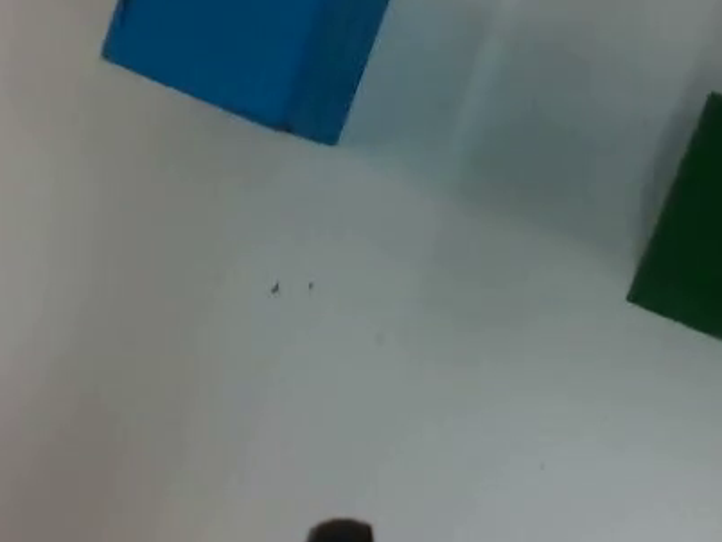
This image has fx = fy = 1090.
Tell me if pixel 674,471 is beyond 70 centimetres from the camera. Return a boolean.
false
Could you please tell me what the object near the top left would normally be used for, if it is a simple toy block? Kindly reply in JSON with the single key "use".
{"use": "stacking and building"}
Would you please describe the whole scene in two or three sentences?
A blue block-shaped object at the top left and a dark green one at the right edge rest on a pale, mostly bare surface. Both are partly cut off by the frame, and a few small dark specks are visible between them. A dark rounded tip, probably part of the gripper, pokes in at the bottom.
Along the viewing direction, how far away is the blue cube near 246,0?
The blue cube near 246,0 appears at a camera distance of 26.0 centimetres.
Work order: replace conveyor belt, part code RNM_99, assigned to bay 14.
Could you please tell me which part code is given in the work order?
Part code RNM_99
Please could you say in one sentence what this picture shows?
The picture shows a close view of a pale surface with parts of a blue block and a green block at the edges.
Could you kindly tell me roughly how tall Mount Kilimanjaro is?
Mount Kilimanjaro is about 5,895 metres tall above sea level.
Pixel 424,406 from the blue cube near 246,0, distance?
The straight-line distance between pixel 424,406 and the blue cube near 246,0 is 11.6 centimetres.
